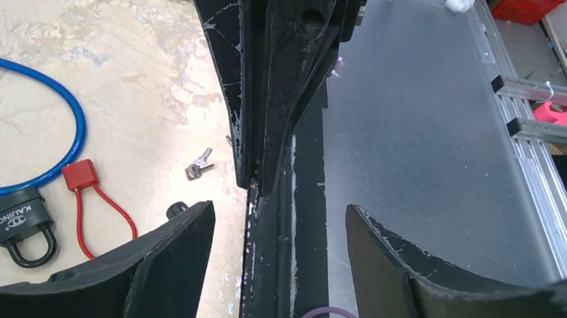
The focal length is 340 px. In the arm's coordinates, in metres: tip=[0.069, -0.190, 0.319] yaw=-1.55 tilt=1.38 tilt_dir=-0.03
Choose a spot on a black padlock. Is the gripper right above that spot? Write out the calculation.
Black padlock: at (16, 216)
Where the gripper would land: (229, 302)
Gap right in the picture ≈ -0.242 m
Gap up in the picture ≈ 0.077 m
Picture right, in the arm's axes = (cos(yaw), sin(yaw)) = (cos(-1.55), sin(-1.55)) = (0.021, -1.000)
Picture up, in the arm's axes = (-sin(yaw), cos(yaw)) = (1.000, 0.021)
Move = gap right × picture right + gap up × picture up = -0.242 × (0.021, -1.000) + 0.077 × (1.000, 0.021) = (0.072, 0.244) m
Target = tip + move = (0.069, -0.190) + (0.072, 0.244) = (0.141, 0.054) m
Distance to move = √(0.072² + 0.244²) = 0.254 m
Lined up (within 0.02 m)? 0.254 ≥ 0.02, so no
